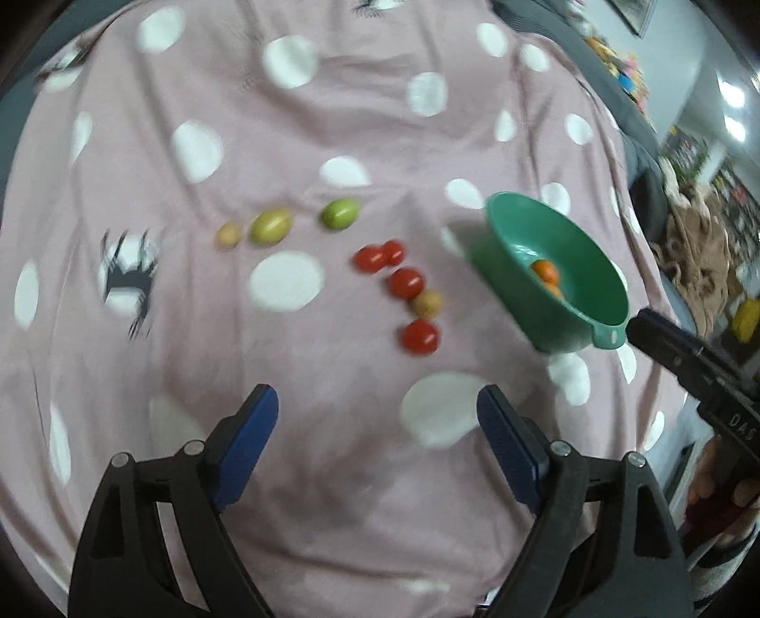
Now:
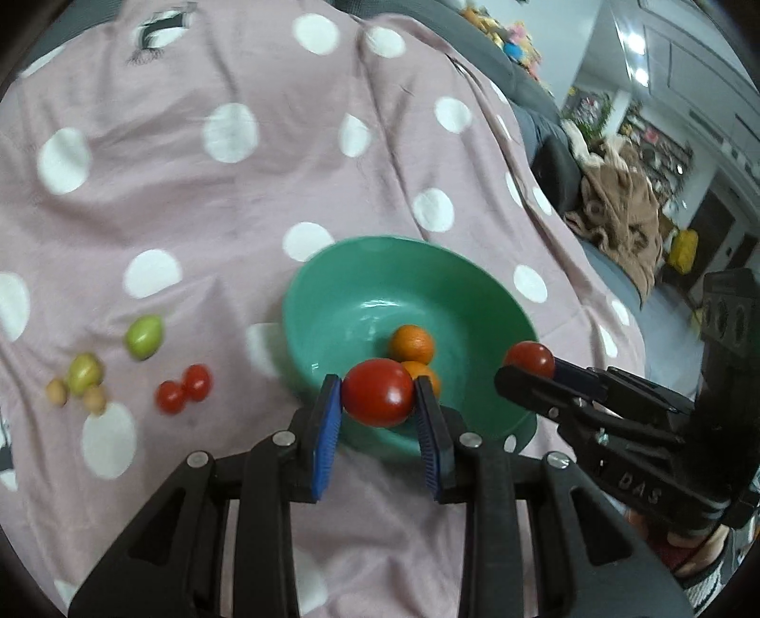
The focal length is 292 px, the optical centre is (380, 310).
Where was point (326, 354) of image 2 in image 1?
hidden
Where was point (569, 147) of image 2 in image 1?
[663, 183]
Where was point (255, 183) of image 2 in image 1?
[435, 137]
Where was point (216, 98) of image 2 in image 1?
[424, 65]
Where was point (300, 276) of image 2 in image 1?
[493, 201]
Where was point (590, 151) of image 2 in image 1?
[680, 192]
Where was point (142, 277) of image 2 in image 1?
[337, 174]
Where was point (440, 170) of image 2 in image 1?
[564, 171]
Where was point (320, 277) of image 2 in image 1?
[495, 210]
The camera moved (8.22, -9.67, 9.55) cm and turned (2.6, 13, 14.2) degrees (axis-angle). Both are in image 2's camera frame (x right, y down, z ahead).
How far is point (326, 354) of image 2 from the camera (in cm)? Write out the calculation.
In image 1: hidden, so can't triangulate
Depth ≈ 25.2 cm
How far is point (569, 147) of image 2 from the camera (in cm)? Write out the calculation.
In image 1: (663, 183)
Lens distortion: too large to triangulate
Depth ≈ 95.5 cm
